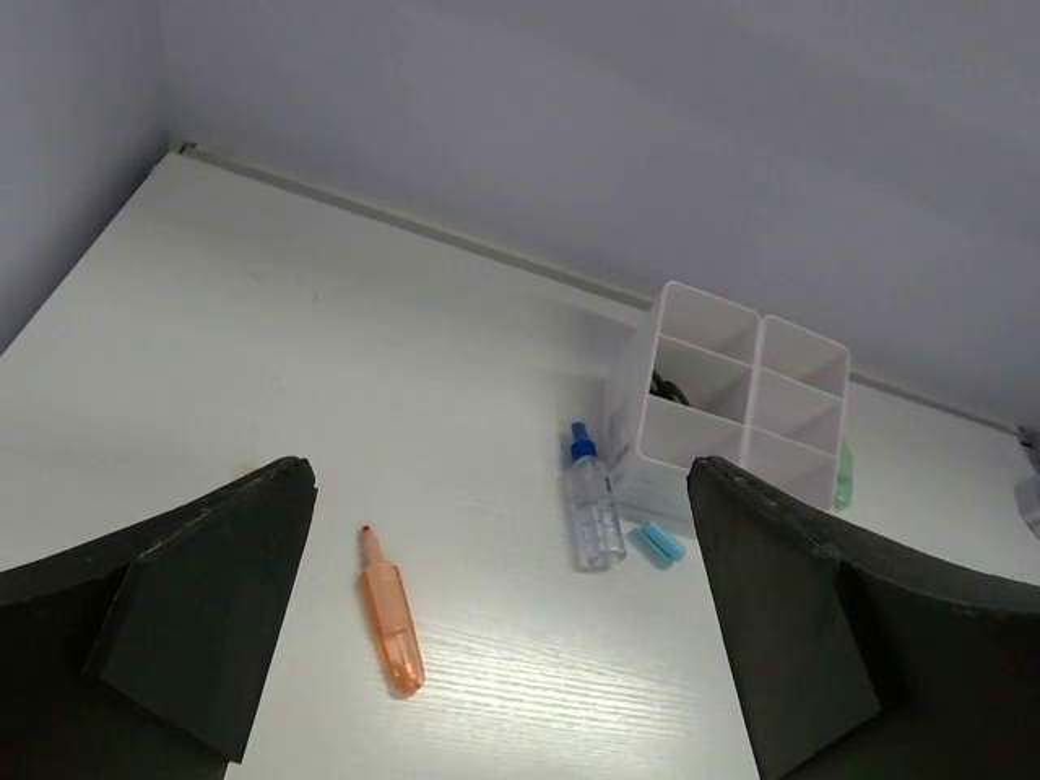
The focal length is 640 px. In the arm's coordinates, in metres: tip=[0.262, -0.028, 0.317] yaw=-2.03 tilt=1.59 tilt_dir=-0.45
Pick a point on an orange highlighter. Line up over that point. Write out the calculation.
Orange highlighter: pixel (381, 577)
Spot straight below the gripper: (338, 748)
Offset right in the picture ≈ 0.008 m
Offset up in the picture ≈ 0.101 m
Picture right, in the arm's axes = (cos(yaw), sin(yaw)) = (cos(-2.03), sin(-2.03)) = (-0.443, -0.896)
Picture up, in the arm's axes = (-sin(yaw), cos(yaw)) = (0.896, -0.443)
Move = offset right * picture right + offset up * picture up = 0.008 * (-0.443, -0.896) + 0.101 * (0.896, -0.443) = (0.087, -0.052) m
Goal = tip + move = (0.262, -0.028) + (0.087, -0.052) = (0.349, -0.080) m
Distance to move = sqrt(0.087^2 + (-0.052)^2) = 0.101 m
Lined up to begin with (within 0.02 m)? 0.101 >= 0.02, so no
